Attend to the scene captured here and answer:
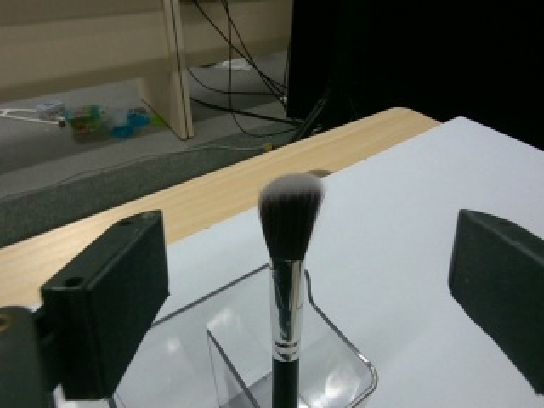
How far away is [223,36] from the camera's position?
1.562 meters

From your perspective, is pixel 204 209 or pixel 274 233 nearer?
pixel 274 233

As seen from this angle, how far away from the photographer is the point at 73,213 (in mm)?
1360

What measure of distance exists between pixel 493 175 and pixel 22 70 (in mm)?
1451

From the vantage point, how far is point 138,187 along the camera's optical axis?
1488mm

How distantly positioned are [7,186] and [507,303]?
176.6cm

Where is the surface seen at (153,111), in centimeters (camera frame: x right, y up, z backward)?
(-61.6, 48.5, -194.3)

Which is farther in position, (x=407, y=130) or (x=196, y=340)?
(x=407, y=130)

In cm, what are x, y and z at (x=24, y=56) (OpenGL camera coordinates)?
(-82.3, 49.0, -124.0)

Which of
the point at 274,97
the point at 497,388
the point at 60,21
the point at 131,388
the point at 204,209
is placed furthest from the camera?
the point at 274,97

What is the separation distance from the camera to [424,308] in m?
0.268

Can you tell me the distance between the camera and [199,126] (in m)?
1.898

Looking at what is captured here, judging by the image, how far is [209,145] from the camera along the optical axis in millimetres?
1760

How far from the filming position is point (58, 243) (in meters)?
0.334

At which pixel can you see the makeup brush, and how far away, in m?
[288,255], 0.145 m

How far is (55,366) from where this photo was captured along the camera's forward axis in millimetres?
63

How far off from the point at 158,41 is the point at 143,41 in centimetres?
6.0
